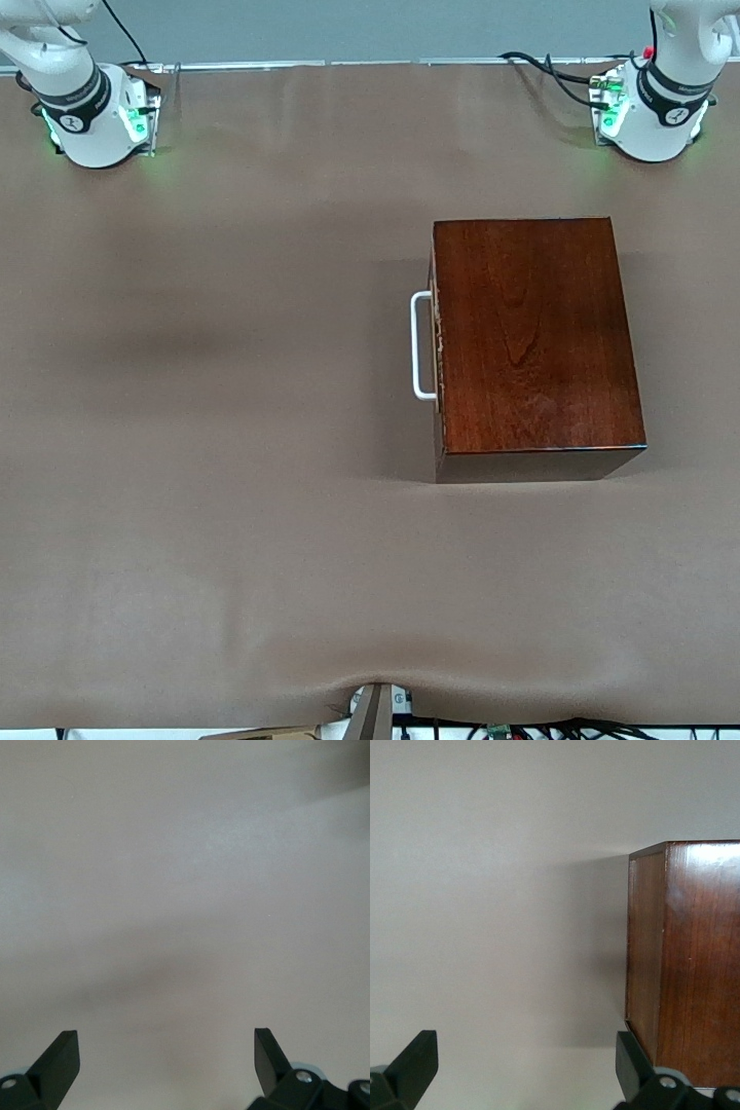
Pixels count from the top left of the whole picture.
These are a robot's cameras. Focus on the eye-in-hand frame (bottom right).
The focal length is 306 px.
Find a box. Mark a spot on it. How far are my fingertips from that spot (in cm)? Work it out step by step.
Where the fingertips would meet: at (526, 1047), depth: about 16.4 cm
Box: at (724, 961), depth: about 40.1 cm
Forward = object depth - fingertip depth = 40.1 - 16.4 = 23.7 cm
Right of the fingertips: about 24.7 cm
Down from the fingertips: about -2.4 cm
Distance = sqrt(forward^2 + right^2 + down^2) = sqrt(23.7^2 + 24.7^2 + (-2.4)^2) = 34.3 cm
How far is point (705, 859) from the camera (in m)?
0.38
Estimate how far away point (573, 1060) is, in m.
0.67
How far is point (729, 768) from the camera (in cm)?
55.5
